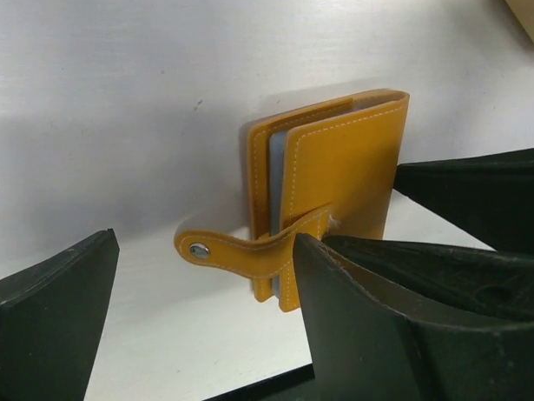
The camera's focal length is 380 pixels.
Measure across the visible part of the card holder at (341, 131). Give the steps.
True size ≈ 10.9 cm
Opposite edges: (250, 279), (380, 90)
Size in pixels = √((380 - 250)² + (279 - 90)²) = 229 px
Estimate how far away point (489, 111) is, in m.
0.221
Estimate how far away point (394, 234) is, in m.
0.242
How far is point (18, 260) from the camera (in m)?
0.150
